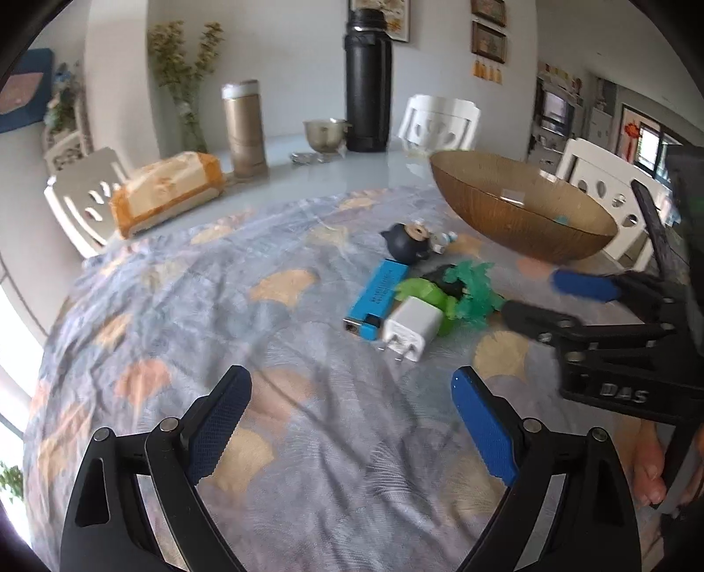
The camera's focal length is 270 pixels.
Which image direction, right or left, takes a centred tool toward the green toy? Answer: right
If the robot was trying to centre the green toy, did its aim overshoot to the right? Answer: no
